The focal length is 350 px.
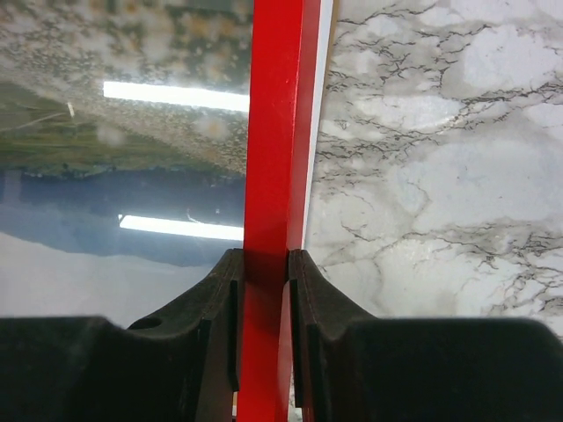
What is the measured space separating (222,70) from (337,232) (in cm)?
14.9

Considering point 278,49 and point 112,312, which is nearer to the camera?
point 278,49

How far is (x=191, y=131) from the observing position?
258 millimetres

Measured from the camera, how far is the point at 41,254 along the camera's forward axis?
293mm

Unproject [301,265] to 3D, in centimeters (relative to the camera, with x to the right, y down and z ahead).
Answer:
(0.6, 1.8, 11.9)

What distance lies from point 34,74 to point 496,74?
341 millimetres

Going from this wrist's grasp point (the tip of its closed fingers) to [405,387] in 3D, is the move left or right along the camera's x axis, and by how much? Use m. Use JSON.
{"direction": "right", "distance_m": 0.017}

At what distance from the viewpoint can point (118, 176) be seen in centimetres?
27.0

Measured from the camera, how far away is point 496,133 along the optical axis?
0.829 ft

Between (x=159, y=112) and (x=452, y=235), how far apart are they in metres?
0.244

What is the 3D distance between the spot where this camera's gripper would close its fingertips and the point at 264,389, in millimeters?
69

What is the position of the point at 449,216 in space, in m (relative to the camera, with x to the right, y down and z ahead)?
(0.130, 0.003, 0.268)

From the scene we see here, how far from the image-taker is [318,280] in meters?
0.104

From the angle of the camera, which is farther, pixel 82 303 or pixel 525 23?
pixel 82 303

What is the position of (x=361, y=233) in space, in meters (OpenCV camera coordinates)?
(0.062, 0.016, 0.274)

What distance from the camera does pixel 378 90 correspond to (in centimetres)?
25.0

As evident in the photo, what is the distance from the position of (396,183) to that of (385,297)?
9.5cm

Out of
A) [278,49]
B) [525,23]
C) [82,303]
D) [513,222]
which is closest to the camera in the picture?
[278,49]

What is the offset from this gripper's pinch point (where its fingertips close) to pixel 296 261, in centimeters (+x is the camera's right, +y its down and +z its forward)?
(1.1, -0.2, -2.6)

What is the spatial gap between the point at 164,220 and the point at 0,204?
0.470 ft

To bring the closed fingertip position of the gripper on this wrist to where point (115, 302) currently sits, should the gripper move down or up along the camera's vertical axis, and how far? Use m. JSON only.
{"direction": "down", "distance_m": 0.059}

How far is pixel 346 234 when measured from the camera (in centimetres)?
27.5

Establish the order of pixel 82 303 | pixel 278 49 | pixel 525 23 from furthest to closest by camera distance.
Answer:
pixel 82 303, pixel 525 23, pixel 278 49

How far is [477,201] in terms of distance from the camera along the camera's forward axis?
10.41 inches

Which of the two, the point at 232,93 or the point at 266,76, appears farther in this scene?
the point at 232,93

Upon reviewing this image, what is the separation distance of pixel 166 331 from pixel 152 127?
22.4cm

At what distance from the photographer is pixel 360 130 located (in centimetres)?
25.7
